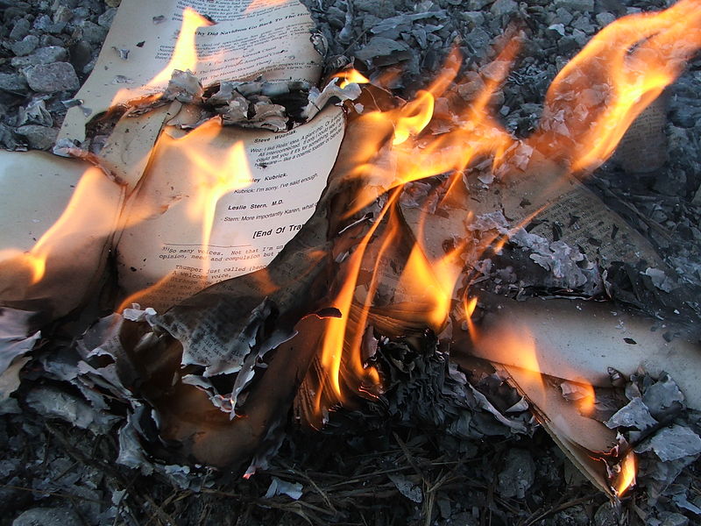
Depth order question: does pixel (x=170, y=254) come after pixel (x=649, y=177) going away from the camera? no
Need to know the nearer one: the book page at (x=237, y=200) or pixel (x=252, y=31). the book page at (x=237, y=200)
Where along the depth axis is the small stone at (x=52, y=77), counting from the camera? about 0.465 meters
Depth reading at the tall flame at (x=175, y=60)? about 0.471 meters
